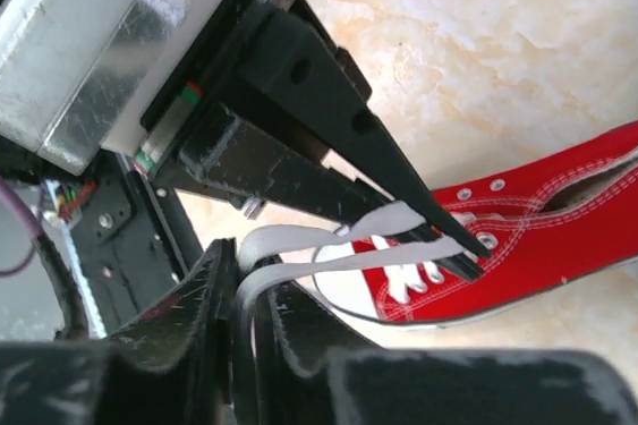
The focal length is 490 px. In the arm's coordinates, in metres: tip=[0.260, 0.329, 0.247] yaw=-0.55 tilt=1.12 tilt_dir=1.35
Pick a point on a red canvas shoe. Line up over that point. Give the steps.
Red canvas shoe: pixel (623, 201)
Spot straight below the gripper: (428, 251)
Error right in the image ≈ 0.108 m
Error up in the image ≈ 0.023 m
Image right, in the arm's axes = (cos(yaw), sin(yaw)) = (cos(-0.55), sin(-0.55)) = (0.853, -0.523)
Image up, in the arm's axes = (-sin(yaw), cos(yaw)) = (0.523, 0.853)
Move = error right * image right + error up * image up = 0.108 * (0.853, -0.523) + 0.023 * (0.523, 0.853) = (0.104, -0.037) m
New position = tip + move = (0.260, 0.329) + (0.104, -0.037) = (0.364, 0.292) m
Length of the move = sqrt(0.104^2 + (-0.037)^2) = 0.110 m
Already lined up (within 0.02 m)? 0.110 >= 0.02, so no
